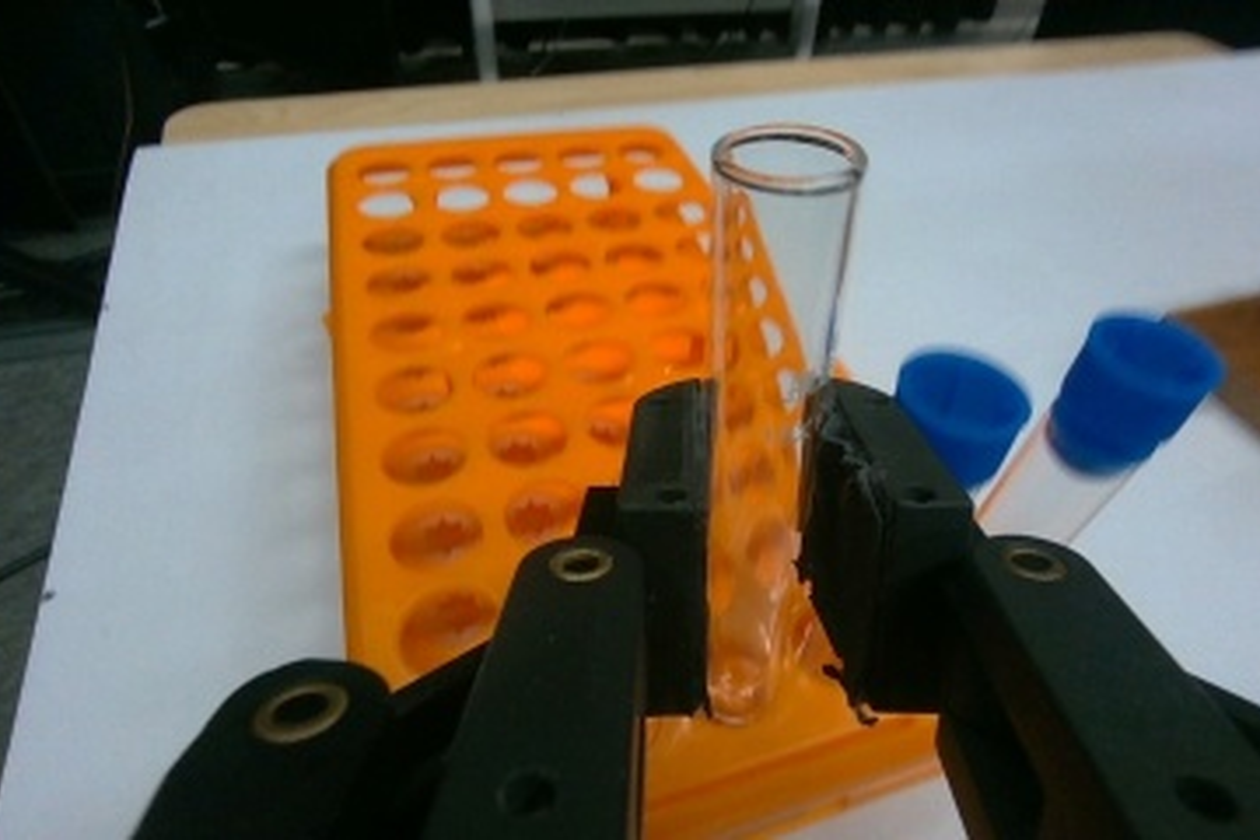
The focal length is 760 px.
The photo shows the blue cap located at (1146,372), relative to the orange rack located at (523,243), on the right.
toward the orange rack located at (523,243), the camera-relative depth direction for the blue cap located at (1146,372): farther
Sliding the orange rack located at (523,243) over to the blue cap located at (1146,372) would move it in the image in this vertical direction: down.
